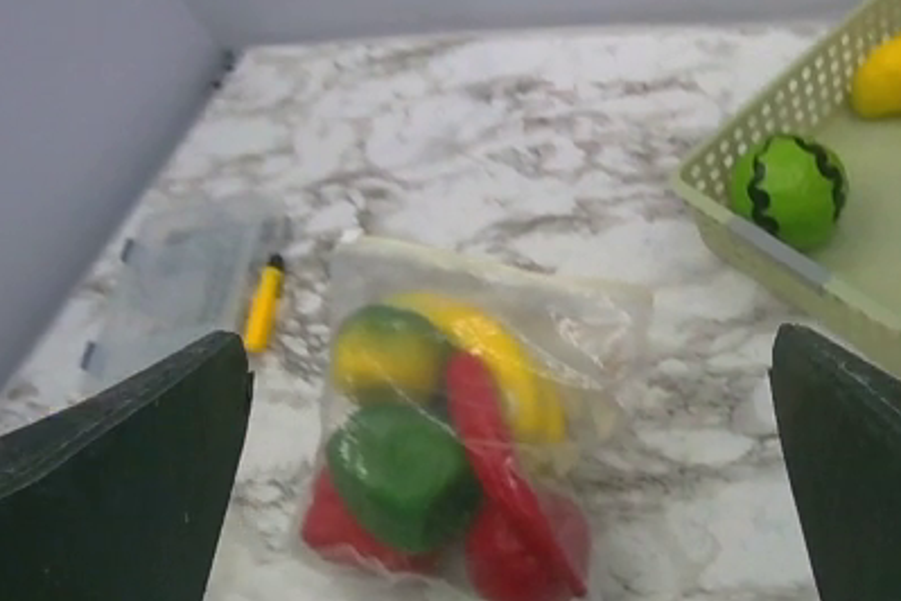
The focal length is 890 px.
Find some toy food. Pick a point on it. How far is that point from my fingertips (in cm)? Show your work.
Where the fingertips would meet: at (507, 348), depth ≈ 14.9 cm
Toy food: at (405, 480), depth ≈ 50.5 cm
Forward = object depth - fingertip depth = 50.5 - 14.9 = 35.6 cm
Right of the fingertips ≈ -7.3 cm
Down from the fingertips ≈ 12.2 cm
Straight-line distance = √(forward² + right² + down²) = √(35.6² + (-7.3)² + 12.2²) = 38.3 cm
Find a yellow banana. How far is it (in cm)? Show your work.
Position in the image: (534, 407)
Edges: (423, 292), (563, 440)
Size in the image = √((563 - 423)² + (440 - 292)²) = 204 px
Real size ≈ 13.3 cm
Depth = focal length · real size / size in the image = 890 · 13.3 / 204 = 58.0 cm
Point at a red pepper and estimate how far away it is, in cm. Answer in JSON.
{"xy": [335, 536], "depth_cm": 54.5}
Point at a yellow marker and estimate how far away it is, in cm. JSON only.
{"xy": [269, 288], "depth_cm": 79.0}
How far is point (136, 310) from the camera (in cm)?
81.9
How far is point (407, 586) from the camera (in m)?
0.587
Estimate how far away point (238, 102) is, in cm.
101.8
